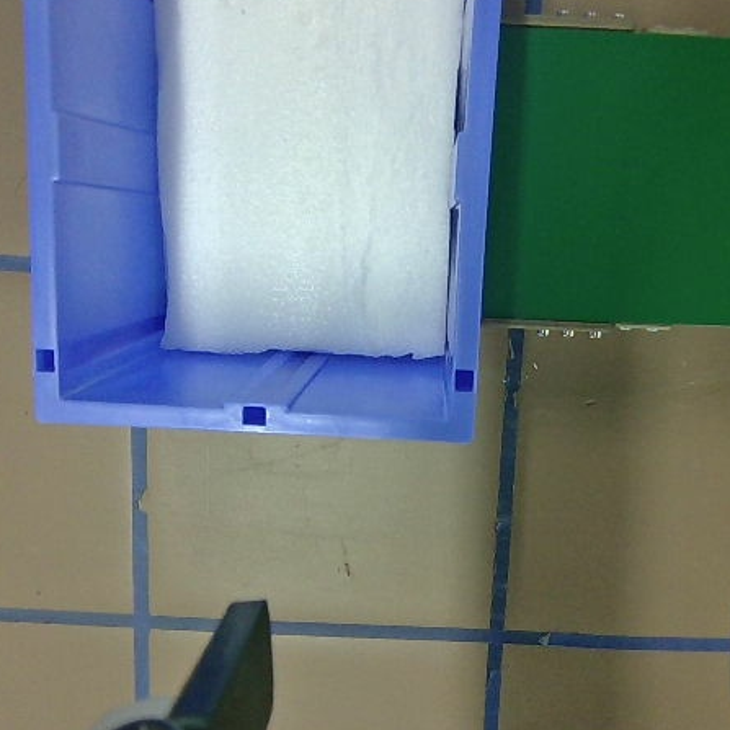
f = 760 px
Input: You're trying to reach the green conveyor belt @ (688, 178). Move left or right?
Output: Pretty sure it's right.
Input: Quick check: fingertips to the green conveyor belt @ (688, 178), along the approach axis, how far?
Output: Something like 251 millimetres.
